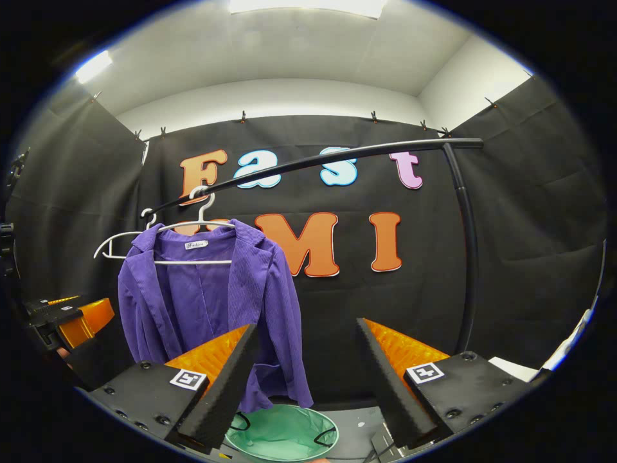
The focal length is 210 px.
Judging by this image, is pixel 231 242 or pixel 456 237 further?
pixel 456 237

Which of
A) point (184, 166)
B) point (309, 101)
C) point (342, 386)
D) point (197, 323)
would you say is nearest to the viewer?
point (197, 323)

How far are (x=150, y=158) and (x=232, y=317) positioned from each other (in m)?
1.316

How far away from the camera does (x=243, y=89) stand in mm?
1339

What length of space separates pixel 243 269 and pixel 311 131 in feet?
3.194

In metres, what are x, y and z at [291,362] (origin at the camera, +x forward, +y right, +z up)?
(0.417, -0.039, -0.370)

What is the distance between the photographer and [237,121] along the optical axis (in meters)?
1.048

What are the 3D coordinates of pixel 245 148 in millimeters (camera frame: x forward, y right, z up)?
(1010, -343, 517)

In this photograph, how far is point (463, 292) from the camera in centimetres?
89.2

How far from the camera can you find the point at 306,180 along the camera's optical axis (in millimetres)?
978

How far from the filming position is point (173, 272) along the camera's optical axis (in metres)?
0.415

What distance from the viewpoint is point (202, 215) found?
44.5 cm

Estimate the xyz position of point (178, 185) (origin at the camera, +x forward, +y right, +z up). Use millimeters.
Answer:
(968, -724, 299)

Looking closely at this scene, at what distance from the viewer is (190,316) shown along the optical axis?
0.415m

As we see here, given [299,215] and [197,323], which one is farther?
[299,215]

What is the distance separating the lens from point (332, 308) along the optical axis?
87.5 cm

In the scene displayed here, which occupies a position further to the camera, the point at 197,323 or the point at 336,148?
the point at 336,148

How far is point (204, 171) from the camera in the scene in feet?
3.207

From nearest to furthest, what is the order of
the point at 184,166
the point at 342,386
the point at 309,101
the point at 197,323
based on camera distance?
the point at 197,323, the point at 342,386, the point at 184,166, the point at 309,101

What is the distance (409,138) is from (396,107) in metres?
0.742

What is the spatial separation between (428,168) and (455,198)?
0.258m

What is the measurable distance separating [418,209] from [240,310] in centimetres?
97.0

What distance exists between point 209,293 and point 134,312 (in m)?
0.212
